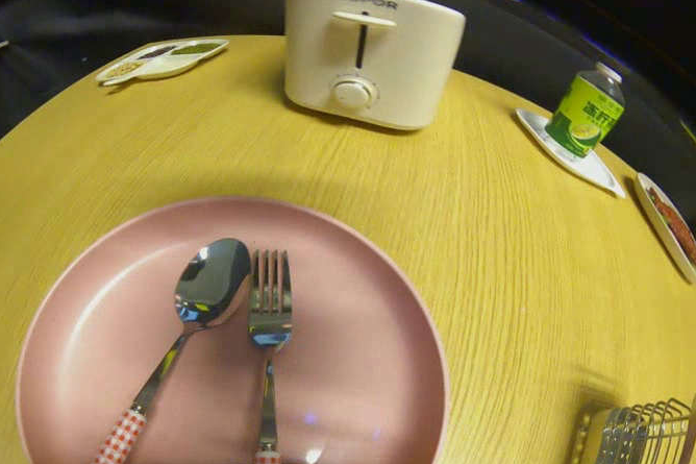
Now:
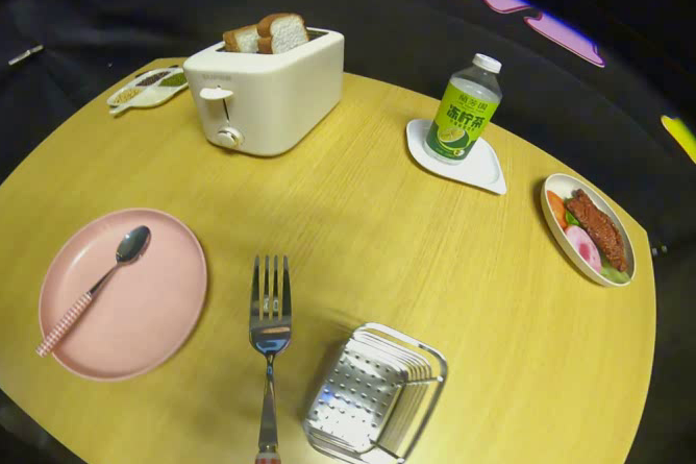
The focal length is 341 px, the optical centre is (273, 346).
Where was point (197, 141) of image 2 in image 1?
[270, 106]
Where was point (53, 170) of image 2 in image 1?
[22, 167]
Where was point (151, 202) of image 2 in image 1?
[226, 192]
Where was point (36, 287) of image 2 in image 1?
[12, 371]
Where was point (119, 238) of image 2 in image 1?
[183, 258]
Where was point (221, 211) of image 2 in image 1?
[375, 206]
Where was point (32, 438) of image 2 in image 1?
out of view
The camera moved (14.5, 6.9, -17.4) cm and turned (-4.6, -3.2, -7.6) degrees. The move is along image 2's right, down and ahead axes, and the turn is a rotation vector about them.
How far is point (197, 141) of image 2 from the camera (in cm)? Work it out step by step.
In image 1: (270, 106)
Lens distortion: too large to triangulate
Estimated depth: about 38.1 cm
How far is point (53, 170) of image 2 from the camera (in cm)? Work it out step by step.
In image 1: (22, 167)
Lens distortion: too large to triangulate
Estimated depth: about 39.8 cm
